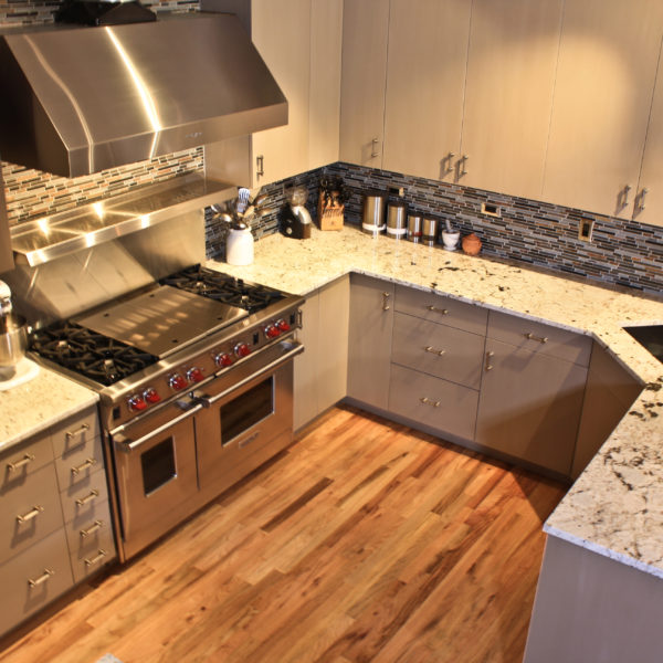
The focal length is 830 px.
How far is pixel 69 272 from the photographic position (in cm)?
365

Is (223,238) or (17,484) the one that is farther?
(223,238)

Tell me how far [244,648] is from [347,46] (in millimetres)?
3065

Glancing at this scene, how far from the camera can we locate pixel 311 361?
176 inches

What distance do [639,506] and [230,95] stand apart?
2282 mm

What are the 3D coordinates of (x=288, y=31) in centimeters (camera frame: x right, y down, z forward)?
(-21, -147, 409)

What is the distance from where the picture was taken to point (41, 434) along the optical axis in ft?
10.1

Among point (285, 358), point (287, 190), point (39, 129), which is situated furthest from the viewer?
point (287, 190)

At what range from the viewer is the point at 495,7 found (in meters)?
3.97

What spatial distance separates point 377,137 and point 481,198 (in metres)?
0.67

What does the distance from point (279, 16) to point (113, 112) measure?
1289mm

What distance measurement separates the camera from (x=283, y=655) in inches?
128

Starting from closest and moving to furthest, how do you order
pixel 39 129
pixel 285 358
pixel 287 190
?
pixel 39 129, pixel 285 358, pixel 287 190

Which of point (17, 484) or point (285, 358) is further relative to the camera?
point (285, 358)

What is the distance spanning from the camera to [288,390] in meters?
4.27

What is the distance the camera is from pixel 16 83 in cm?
290

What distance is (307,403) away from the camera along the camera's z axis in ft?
14.9

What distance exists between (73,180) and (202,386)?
1.05 metres

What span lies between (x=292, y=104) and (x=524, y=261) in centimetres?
152

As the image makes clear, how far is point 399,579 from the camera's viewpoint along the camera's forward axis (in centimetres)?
365

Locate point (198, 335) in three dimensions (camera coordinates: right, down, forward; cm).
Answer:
(-58, 2, 364)

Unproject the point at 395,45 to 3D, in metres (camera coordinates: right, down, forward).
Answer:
(0.33, -1.49, 4.34)

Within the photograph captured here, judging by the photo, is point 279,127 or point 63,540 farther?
point 279,127
